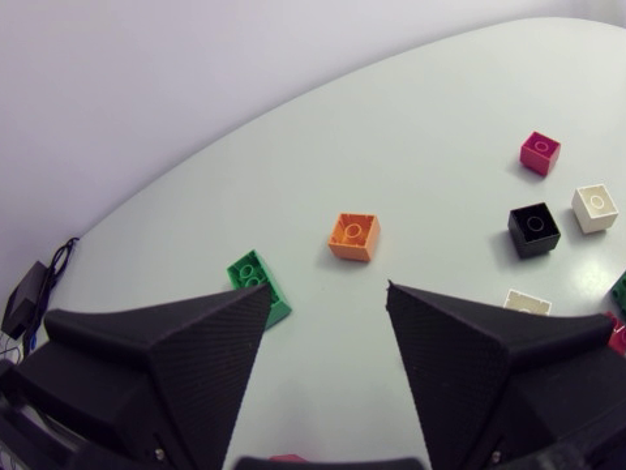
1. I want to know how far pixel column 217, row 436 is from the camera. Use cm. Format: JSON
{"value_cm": 8}
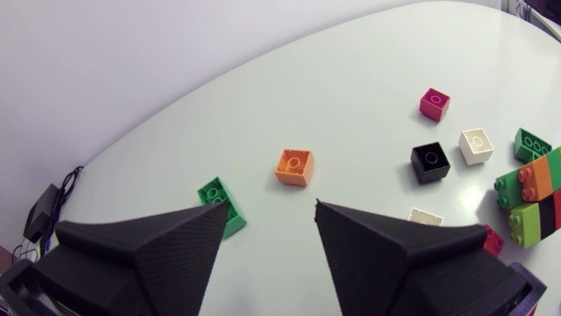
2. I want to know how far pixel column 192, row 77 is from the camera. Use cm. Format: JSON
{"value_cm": 47}
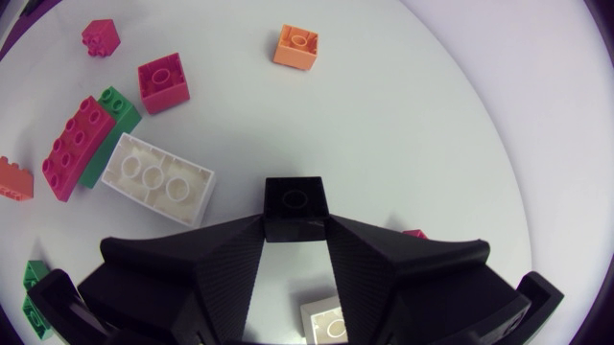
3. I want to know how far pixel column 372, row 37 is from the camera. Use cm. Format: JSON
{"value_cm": 23}
